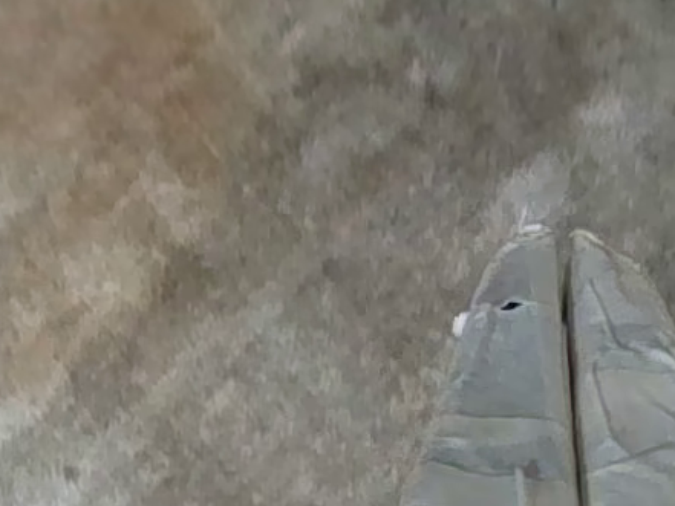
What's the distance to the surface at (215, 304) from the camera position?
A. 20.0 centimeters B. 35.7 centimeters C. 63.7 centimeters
C
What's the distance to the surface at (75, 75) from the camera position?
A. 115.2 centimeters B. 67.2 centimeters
B
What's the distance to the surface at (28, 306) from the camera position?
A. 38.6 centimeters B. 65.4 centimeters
B
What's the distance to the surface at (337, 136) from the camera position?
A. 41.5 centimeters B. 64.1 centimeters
B
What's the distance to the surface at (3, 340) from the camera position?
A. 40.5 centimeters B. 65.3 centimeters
B
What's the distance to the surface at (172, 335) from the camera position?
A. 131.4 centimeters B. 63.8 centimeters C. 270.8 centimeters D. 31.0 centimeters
B
